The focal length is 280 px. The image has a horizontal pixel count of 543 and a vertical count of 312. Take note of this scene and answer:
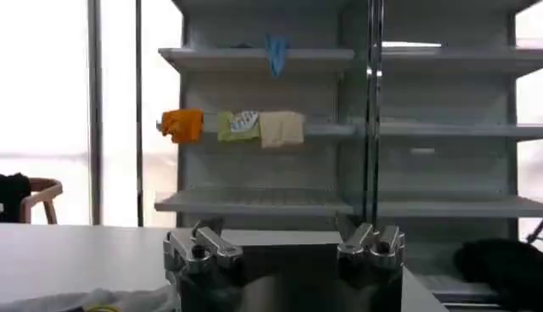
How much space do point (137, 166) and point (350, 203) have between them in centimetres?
97.0

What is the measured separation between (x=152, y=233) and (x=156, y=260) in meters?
0.171

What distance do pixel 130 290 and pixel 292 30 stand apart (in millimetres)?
1566

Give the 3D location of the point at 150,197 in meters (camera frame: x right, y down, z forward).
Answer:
(-0.838, 0.241, 1.888)

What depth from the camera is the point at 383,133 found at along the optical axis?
117.4 cm

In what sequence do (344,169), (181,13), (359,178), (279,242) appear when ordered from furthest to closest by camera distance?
(181,13) > (344,169) > (359,178) > (279,242)

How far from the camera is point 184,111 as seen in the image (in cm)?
126.6

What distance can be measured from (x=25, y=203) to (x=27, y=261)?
1.180 metres

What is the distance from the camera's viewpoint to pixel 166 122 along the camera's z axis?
4.136ft

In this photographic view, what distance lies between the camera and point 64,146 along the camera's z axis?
195.0 centimetres

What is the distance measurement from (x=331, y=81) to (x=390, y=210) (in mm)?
787

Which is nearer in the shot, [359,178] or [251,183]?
[359,178]

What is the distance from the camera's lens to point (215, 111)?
5.415ft

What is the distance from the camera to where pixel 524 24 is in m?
1.538

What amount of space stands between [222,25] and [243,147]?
0.727 metres

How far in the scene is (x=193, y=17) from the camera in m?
1.645

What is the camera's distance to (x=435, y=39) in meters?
1.564

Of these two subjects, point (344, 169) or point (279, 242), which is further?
point (344, 169)

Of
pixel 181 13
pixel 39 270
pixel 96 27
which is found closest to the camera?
pixel 39 270

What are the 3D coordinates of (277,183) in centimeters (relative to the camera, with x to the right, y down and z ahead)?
(1.7, 12.8, 163.7)

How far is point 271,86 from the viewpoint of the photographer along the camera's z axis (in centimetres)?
162.8

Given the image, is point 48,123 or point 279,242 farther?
point 48,123

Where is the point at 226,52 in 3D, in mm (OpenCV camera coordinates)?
(-221, -494, 1268)
